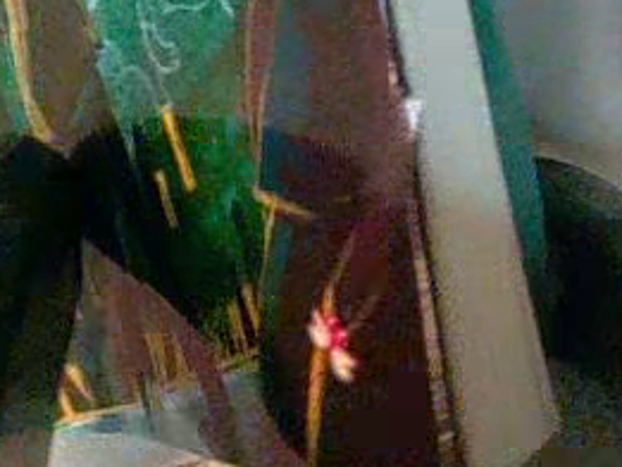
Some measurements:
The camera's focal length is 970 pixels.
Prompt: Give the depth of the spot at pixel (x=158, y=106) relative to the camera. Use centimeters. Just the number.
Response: 8.8

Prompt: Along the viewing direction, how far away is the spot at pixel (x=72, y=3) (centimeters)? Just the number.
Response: 9.4

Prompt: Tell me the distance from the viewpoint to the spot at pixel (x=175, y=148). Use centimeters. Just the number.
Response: 8.7

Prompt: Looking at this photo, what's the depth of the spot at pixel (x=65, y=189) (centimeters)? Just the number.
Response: 9.1

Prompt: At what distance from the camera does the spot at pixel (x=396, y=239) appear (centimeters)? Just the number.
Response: 7.1

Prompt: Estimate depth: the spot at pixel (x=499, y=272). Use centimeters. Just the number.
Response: 7.3

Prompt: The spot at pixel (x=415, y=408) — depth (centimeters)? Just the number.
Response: 7.4

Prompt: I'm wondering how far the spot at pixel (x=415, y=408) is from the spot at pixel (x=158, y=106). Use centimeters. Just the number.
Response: 3.5

